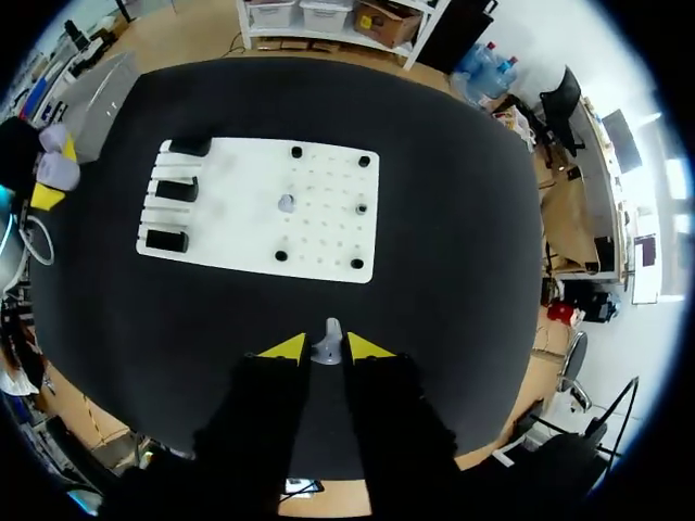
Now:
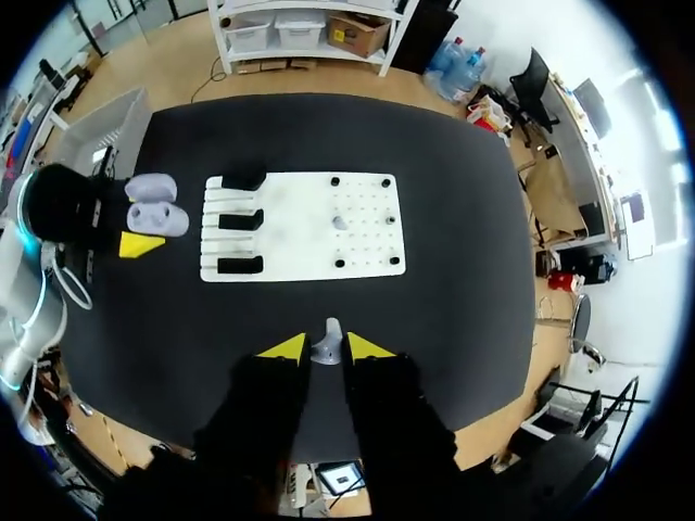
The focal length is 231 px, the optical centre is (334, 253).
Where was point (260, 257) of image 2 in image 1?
[183, 234]
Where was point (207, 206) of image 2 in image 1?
[156, 171]
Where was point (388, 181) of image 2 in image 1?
[367, 160]
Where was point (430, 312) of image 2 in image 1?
[397, 337]
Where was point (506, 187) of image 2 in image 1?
[523, 197]
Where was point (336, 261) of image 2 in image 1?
[276, 251]
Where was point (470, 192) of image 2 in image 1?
[478, 193]
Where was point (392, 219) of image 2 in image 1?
[364, 208]
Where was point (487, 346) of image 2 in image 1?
[465, 388]
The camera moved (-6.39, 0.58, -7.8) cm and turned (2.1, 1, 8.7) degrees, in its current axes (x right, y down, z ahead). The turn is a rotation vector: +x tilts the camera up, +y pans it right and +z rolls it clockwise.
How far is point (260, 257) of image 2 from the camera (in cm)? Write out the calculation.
In image 1: (183, 234)
Lens distortion: too large to triangulate
Depth by eye ≈ 26.6 cm
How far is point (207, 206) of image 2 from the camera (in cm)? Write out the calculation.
In image 1: (156, 171)
Lens distortion: too large to triangulate
Depth by eye ≈ 29.9 cm
